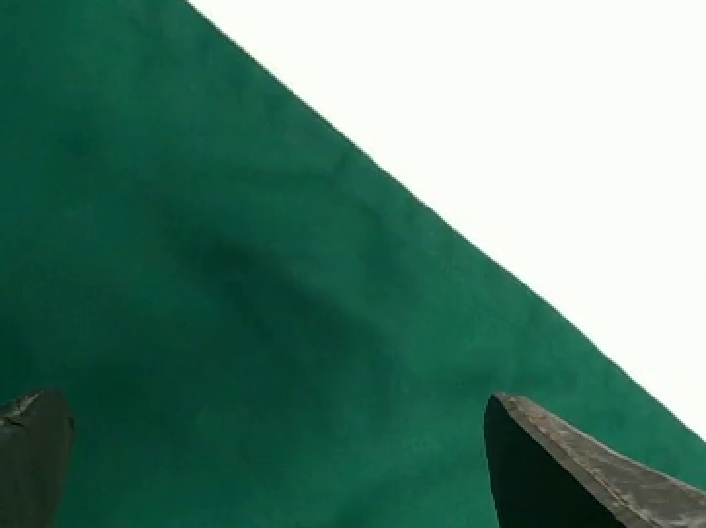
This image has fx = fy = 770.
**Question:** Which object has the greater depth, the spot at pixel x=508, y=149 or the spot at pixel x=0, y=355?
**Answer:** spot at pixel x=508, y=149

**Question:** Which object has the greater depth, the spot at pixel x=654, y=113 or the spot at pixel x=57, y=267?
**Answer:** spot at pixel x=654, y=113

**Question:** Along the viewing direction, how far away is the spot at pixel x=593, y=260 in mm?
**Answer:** 207

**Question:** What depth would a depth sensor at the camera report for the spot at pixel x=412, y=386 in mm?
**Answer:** 189

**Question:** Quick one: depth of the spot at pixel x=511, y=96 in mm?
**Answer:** 194

